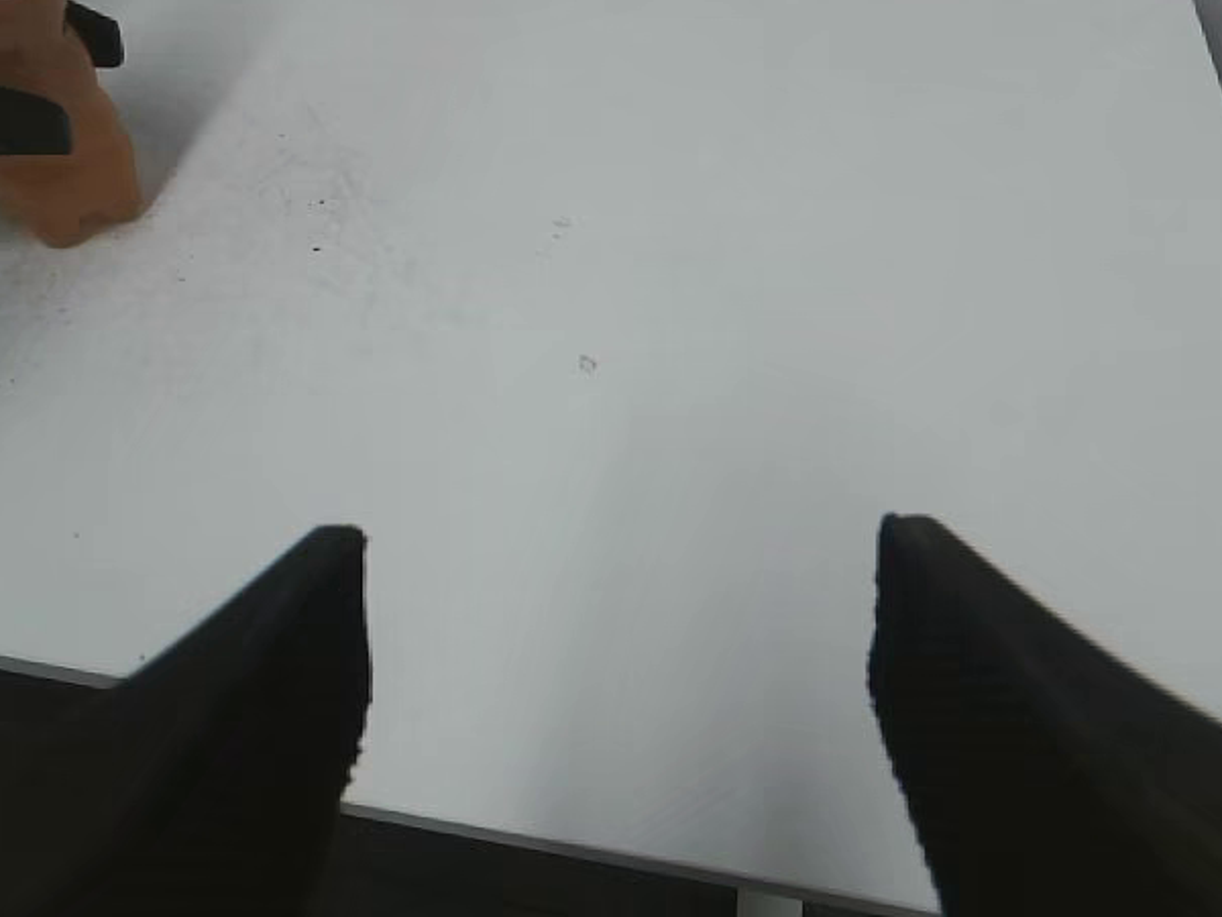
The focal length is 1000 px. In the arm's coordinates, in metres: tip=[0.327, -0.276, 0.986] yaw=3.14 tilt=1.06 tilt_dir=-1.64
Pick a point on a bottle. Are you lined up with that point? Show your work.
Bottle: at (88, 178)
Where the gripper would land if it went straight down: below the picture
Error right in the picture ≈ -0.194 m
Error up in the picture ≈ 0.268 m
Picture right, in the arm's axes = (cos(yaw), sin(yaw)) = (cos(3.14), sin(3.14)) = (-1.000, 0.002)
Picture up, in the arm's axes = (-sin(yaw), cos(yaw)) = (-0.002, -1.000)
Move = error right × picture right + error up × picture up = -0.194 × (-1.000, 0.002) + 0.268 × (-0.002, -1.000) = (0.193, -0.268) m
Target = tip + move = (0.327, -0.276) + (0.193, -0.268) = (0.520, -0.544) m
Length of the move = √(0.193² + (-0.268)²) = 0.330 m
Lined up (within 0.02 m)? 0.330 ≥ 0.02, so no
